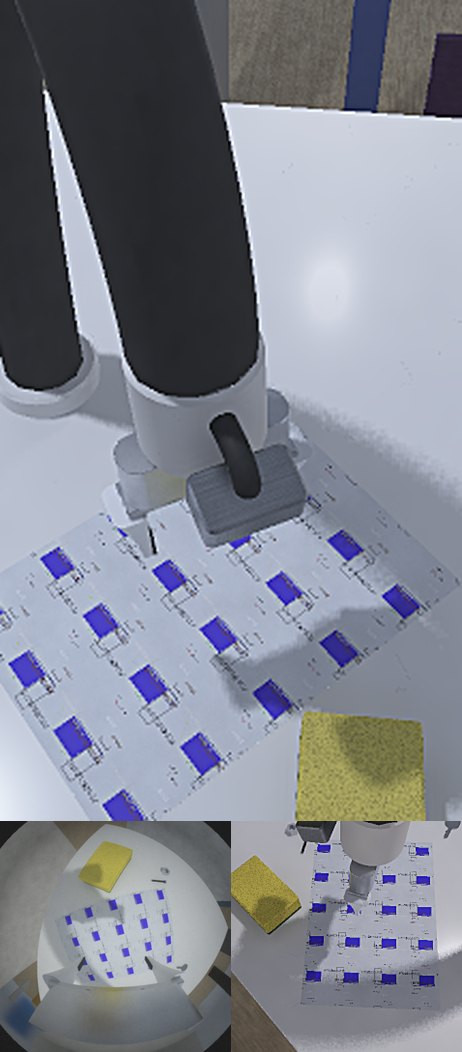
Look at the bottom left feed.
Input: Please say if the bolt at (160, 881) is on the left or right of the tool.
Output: Right
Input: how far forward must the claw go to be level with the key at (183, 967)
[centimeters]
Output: 8.7cm
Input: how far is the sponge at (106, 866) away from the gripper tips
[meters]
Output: 0.168m
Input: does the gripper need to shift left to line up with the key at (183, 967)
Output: No
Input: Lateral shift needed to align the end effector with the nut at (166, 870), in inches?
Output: 5.1in to the right
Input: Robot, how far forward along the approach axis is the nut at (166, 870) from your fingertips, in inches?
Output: 3.7in
